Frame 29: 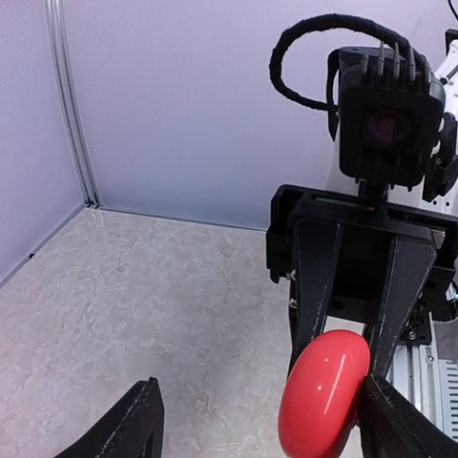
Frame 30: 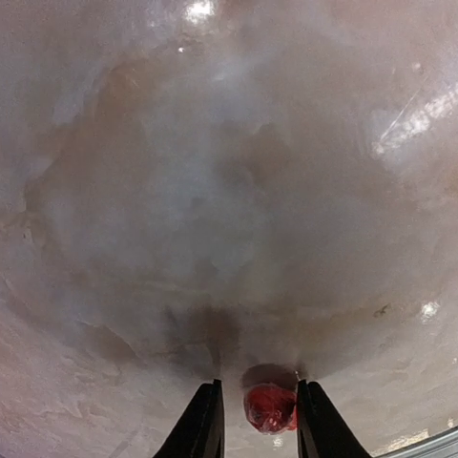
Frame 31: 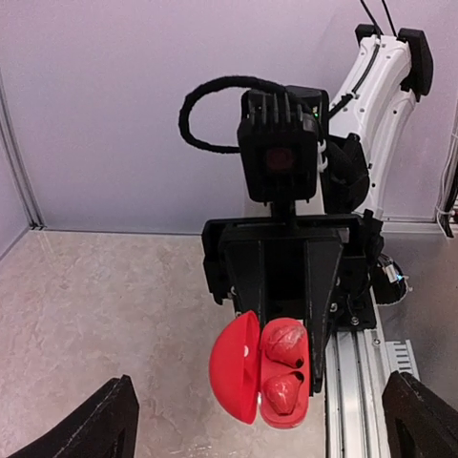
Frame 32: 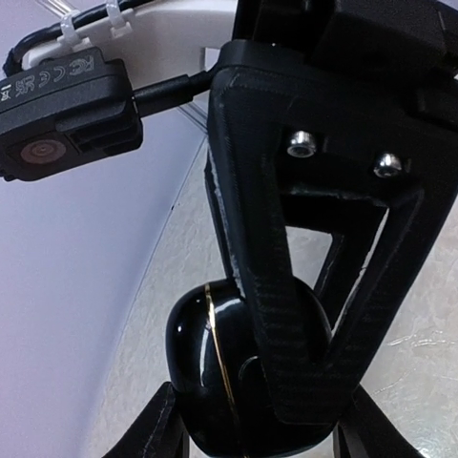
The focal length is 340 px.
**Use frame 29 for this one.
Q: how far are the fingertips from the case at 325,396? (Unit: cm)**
My estimate: 2.1 centimeters.

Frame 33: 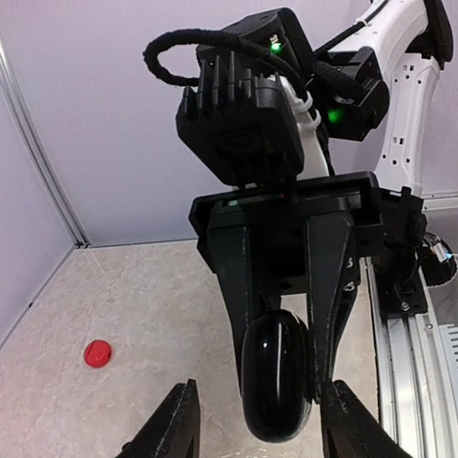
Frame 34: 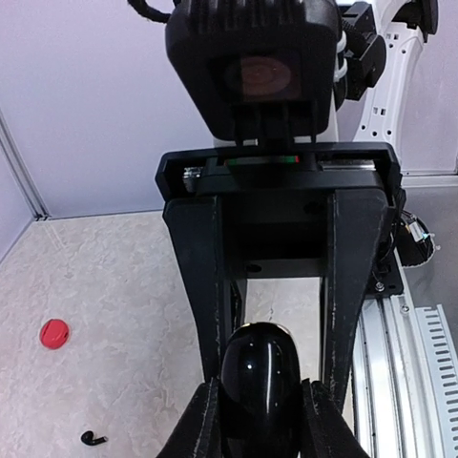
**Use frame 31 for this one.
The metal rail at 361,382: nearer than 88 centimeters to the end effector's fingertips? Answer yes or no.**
Yes.

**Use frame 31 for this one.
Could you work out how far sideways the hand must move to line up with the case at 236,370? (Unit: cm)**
0.8 centimeters to the left, approximately.

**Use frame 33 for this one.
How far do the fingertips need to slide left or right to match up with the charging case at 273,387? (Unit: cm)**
About 0.5 centimeters to the right, I think.

